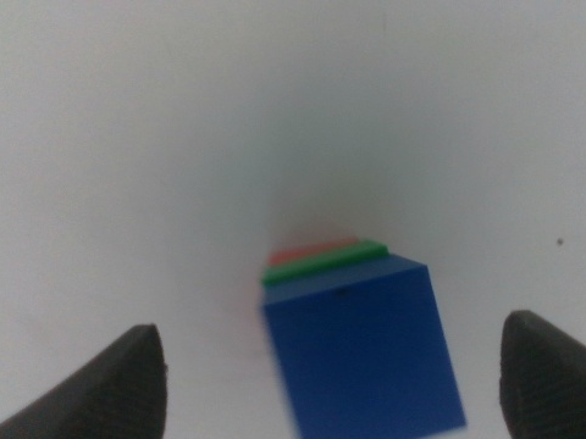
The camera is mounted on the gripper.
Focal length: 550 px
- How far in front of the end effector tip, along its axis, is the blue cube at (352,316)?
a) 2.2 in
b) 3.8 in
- a
